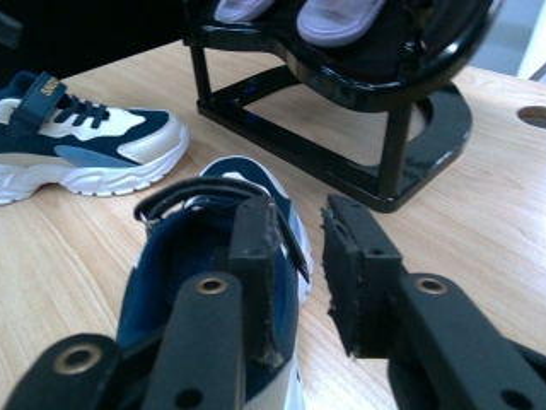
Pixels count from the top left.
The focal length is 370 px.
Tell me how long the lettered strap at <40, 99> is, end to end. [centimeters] 5.7 centimeters
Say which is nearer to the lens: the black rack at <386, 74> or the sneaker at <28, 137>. the black rack
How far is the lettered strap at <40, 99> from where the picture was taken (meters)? 0.288 meters
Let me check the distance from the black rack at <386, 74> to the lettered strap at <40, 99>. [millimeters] 259 millimeters
